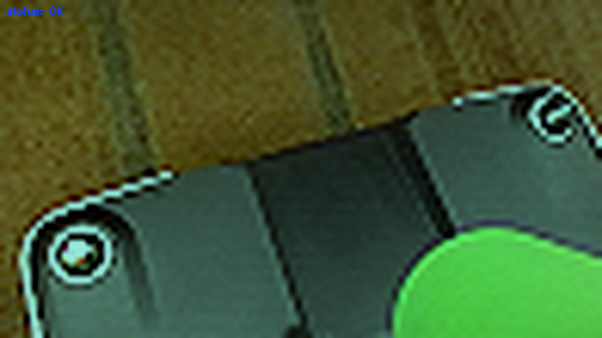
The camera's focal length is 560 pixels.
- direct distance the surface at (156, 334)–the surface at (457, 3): 80.3 centimeters
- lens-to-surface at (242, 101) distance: 88.9 centimeters
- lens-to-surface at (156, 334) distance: 49.9 centimeters
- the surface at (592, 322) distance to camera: 10.4 centimeters
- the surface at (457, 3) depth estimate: 101.8 centimeters
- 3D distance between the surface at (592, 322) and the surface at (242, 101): 81.0 centimeters
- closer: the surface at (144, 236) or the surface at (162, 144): The surface at (144, 236)
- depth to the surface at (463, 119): 63.7 centimeters
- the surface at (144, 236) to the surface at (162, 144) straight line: 34.1 centimeters
